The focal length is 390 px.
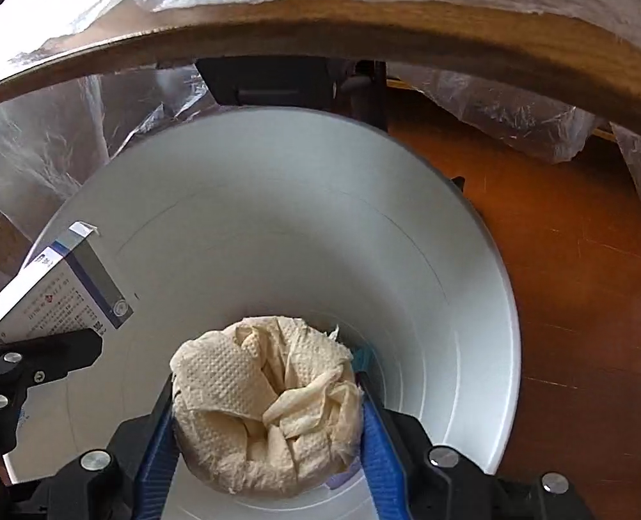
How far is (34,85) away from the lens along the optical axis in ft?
0.450

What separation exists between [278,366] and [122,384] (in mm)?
206

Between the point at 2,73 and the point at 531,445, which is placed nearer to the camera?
the point at 2,73

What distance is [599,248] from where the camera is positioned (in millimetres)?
840

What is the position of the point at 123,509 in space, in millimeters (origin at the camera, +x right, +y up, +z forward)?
(-37, -48, 58)

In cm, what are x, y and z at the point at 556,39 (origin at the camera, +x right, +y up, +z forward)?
(7.4, 6.8, 9.1)

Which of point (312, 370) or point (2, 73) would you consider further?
point (2, 73)

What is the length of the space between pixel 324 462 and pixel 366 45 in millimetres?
120

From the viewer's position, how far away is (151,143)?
24.2 cm

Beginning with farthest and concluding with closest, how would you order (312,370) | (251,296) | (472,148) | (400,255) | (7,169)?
(472,148), (7,169), (251,296), (400,255), (312,370)

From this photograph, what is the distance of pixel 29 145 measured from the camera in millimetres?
438

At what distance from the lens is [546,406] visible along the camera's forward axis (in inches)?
27.52

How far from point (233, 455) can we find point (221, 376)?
0.071ft

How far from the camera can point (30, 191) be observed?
46.5 cm

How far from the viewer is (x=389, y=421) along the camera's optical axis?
0.298ft

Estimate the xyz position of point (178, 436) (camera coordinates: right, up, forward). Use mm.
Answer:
(-37, -47, 91)

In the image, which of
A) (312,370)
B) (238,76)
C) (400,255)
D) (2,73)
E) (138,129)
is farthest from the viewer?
(138,129)

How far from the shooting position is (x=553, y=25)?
94 mm

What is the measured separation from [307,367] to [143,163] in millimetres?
206

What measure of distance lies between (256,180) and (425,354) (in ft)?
0.539

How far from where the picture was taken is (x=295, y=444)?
0.094 metres

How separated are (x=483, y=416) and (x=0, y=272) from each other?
1.047 metres

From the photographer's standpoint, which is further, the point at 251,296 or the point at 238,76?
the point at 251,296
